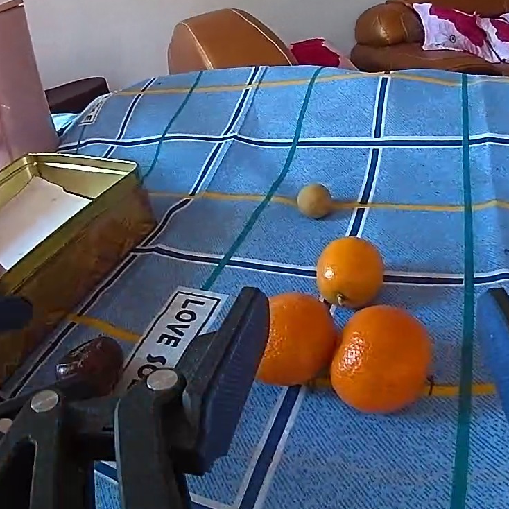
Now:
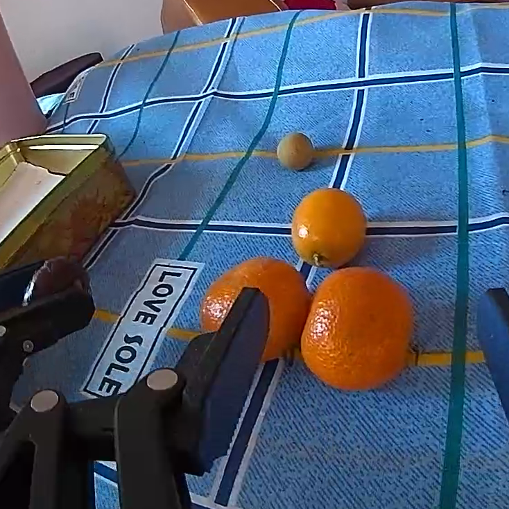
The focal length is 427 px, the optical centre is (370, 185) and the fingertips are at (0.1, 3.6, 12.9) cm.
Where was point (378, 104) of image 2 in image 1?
[391, 164]
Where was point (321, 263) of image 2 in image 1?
[343, 303]
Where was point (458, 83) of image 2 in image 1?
[466, 150]
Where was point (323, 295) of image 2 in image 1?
[353, 327]
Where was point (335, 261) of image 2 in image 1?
[356, 302]
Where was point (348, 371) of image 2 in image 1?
[373, 394]
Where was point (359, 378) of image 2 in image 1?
[381, 401]
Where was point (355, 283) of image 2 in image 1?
[380, 318]
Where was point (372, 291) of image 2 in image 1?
[395, 325]
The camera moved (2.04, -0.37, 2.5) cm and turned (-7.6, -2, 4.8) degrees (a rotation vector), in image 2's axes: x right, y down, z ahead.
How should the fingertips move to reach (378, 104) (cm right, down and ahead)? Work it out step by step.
In image 1: (391, 164)
Lens distortion: small
Without the rotation = (391, 164) rotated by (7.6, 2, -4.8) degrees = (402, 104)
Parallax in x = 402 - 378 = 24 px
Pixels from centre = 402 - 370 = 32 px
Depth = (focal length * move right - pixels from centre * move ahead) / parallax = (427 * 2.04 - 32 * 2.5) / 24 = (871.08 - 80) / 24 = 791.08 / 24 = 33.0 cm
Right of the camera ~ 0.7 cm
Down from the camera ~ -6.4 cm
From the fingertips = (right, down, depth) - fingertips = (0.7, -6.4, 33.0) - (0.1, 3.6, 12.9) = (0.6, -10.0, 20.1) cm
Between the fingers? no
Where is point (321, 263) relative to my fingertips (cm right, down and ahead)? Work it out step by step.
In image 1: (343, 303)
Lens distortion: small
Without the rotation = (343, 303) rotated by (7.6, 2, -4.8) degrees = (366, 245)
Parallax in x = 366 - 321 = 45 px
Pixels from centre = 366 - 370 = -4 px
Depth = (focal length * move right - pixels from centre * move ahead) / parallax = (427 * 2.04 - (-4) * 2.5) / 45 = (871.08 - (-10)) / 45 = 881.08 / 45 = 19.6 cm
Right of the camera = (x - centre x) * depth / focal length = (321 - 370) * 19.6 / 427 = -2.2 cm
Down from the camera = (y - centre y) * depth / focal length = (263 - 185) * 19.6 / 427 = 3.6 cm
From the fingertips = (right, down, depth) - fingertips = (-2.2, 3.6, 19.6) - (0.1, 3.6, 12.9) = (-2.3, 0.0, 6.7) cm
Between the fingers? no
